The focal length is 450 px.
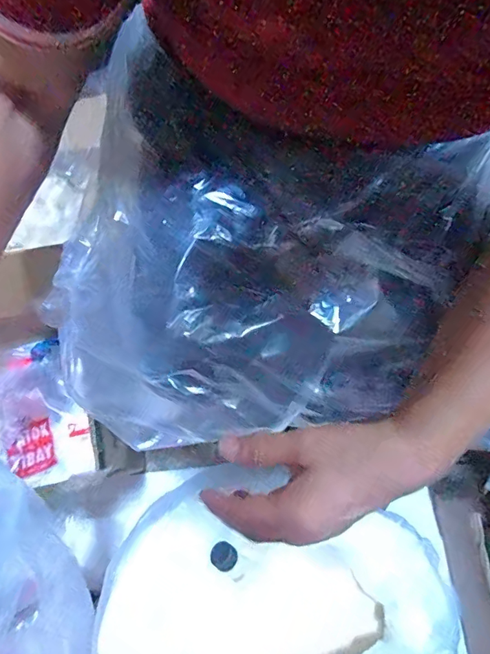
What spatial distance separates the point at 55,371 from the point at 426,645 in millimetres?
618

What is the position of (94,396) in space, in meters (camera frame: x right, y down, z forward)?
(-0.143, 0.066, 0.426)

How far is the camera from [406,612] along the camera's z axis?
0.561m

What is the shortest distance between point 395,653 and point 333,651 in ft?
0.366

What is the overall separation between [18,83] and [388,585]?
2.248 feet

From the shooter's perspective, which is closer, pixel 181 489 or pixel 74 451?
pixel 181 489

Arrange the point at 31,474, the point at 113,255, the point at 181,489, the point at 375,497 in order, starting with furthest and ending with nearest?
the point at 31,474, the point at 181,489, the point at 113,255, the point at 375,497

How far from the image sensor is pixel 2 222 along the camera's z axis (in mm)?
395

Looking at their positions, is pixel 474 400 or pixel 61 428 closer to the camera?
pixel 474 400

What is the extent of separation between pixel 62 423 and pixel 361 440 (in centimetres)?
53.5

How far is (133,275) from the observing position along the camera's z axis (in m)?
0.424

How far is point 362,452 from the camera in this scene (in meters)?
0.304

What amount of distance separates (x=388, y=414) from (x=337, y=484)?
0.191ft

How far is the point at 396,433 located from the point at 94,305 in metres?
0.301

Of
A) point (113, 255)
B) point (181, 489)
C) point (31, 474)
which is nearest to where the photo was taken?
point (113, 255)

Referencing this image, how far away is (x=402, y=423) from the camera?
0.303 m

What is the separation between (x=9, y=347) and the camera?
0.714m

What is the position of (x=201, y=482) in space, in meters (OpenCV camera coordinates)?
(-0.055, 0.194, 0.564)

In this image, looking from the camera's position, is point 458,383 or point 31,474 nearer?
point 458,383

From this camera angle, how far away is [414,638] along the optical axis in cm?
53.2

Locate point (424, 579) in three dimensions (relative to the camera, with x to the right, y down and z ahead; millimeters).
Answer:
(225, 316, 580)

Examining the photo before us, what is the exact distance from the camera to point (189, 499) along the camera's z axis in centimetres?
56.0

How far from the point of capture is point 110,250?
44.1 centimetres
